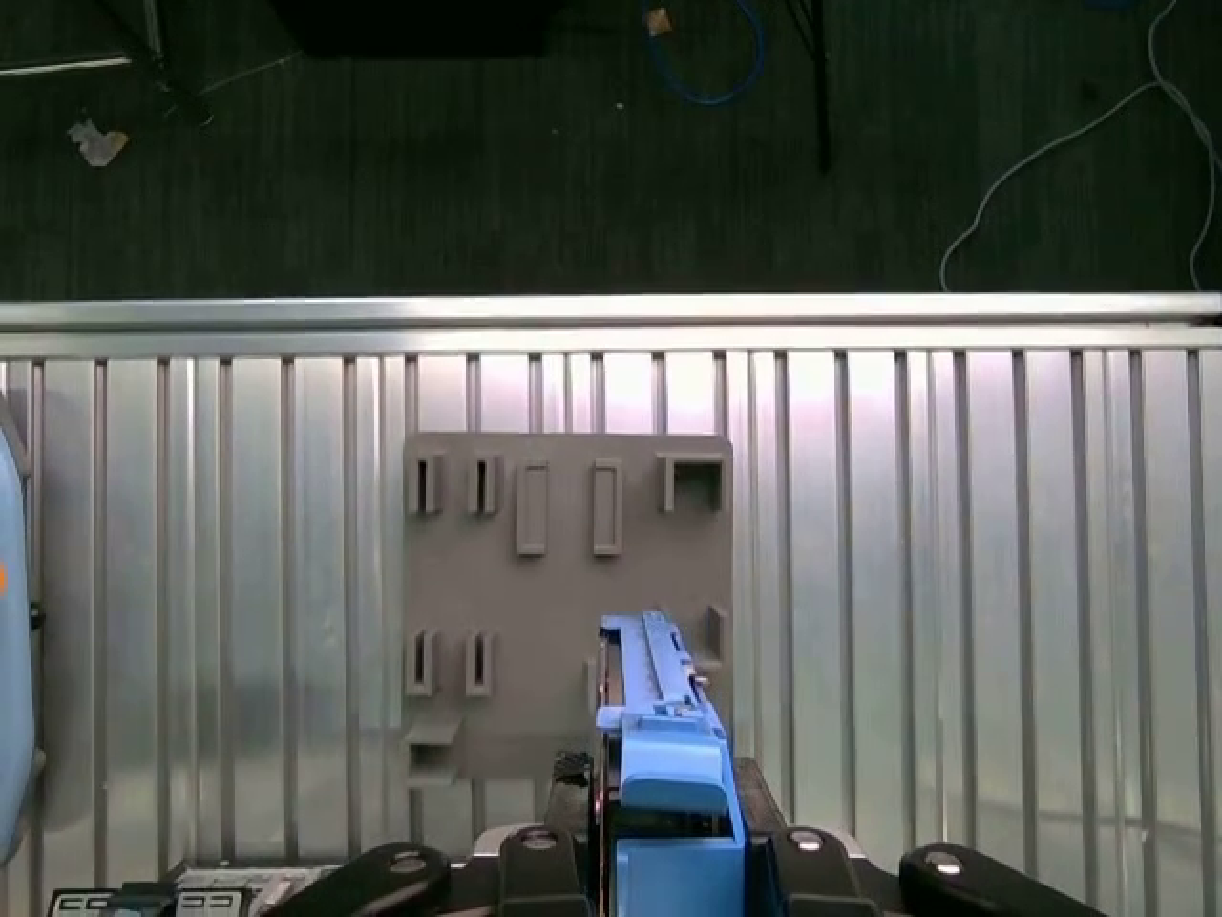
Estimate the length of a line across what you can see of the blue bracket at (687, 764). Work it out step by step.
Actual size ≈ 1.9 cm
Edge pixels: (620, 771), (732, 760)
Apparent size = √((732 − 620)² + (771 − 760)²) = 113 px
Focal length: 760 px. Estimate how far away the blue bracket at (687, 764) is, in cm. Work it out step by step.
Depth = focal length × actual size / apparent size = 760 × 1.9 / 113 = 12.8 cm
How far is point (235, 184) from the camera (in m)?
1.31
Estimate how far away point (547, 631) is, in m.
0.47
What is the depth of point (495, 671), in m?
0.47
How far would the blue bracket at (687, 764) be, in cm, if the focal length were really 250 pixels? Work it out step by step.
Depth = focal length × actual size / apparent size = 250 × 1.9 / 113 = 4.2 cm
